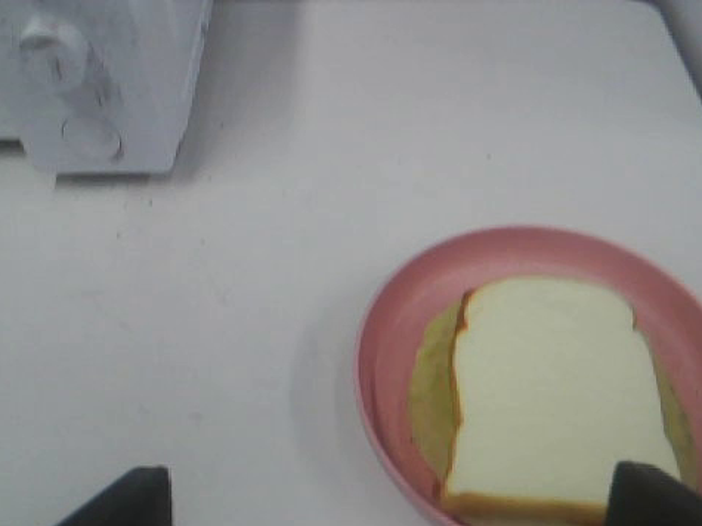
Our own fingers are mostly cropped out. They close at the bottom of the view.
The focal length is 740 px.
1. What planar move lines the claw up with the round button at (95, 139), no forward motion? Measure in centimetres.
left by 18.1, up by 1.3
2. The pink plate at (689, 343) sits on which side of the fingers, left or right?
right
3. What forward advance puts the fingertips level with the pink plate? Measure in centimetres. Number only.
28.4
